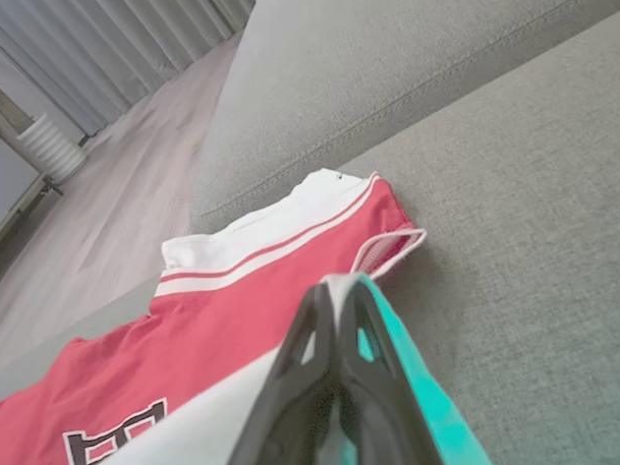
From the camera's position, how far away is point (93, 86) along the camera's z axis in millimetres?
3682

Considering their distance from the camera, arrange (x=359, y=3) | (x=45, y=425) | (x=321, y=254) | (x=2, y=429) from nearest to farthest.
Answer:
(x=321, y=254)
(x=45, y=425)
(x=2, y=429)
(x=359, y=3)

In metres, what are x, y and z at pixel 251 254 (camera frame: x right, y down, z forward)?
(-0.032, 0.013, 0.278)

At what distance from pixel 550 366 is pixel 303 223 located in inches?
6.27

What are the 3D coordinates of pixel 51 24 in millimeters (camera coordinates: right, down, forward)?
(-1701, -1367, 3419)

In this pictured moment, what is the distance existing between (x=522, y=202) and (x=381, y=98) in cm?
29.6

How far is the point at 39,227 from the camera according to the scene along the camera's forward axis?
8.855 feet

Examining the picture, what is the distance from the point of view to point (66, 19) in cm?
340.8

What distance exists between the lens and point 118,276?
1.527 meters

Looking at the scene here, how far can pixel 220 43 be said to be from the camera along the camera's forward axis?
137.33 inches

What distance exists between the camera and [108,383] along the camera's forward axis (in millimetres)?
270

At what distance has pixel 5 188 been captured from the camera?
265.2cm

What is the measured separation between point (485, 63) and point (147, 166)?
2043mm

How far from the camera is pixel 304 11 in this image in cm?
78.2

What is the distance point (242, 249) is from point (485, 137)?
0.146 m

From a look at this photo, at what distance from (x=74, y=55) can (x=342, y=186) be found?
3.819 m

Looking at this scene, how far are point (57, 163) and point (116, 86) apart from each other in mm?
825

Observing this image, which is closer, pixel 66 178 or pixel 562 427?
pixel 562 427

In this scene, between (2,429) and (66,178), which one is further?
(66,178)

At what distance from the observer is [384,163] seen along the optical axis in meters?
0.308

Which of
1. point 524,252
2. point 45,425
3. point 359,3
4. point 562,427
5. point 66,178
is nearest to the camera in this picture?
point 562,427

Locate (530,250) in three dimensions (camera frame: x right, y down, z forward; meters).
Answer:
(0.080, 0.007, 0.179)
